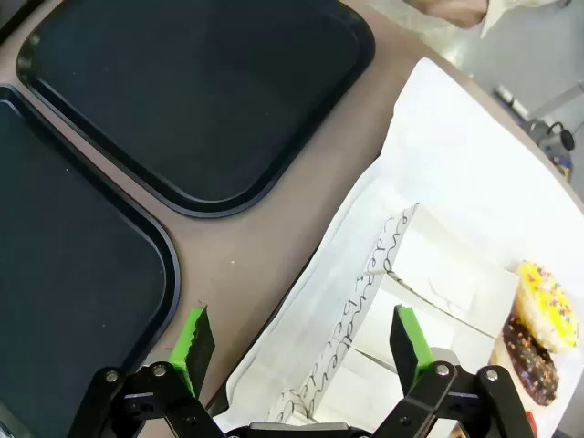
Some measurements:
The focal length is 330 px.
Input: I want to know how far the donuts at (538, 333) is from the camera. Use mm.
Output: 204
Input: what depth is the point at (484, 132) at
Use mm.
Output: 255
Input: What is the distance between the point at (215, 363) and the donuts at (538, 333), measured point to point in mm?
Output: 260
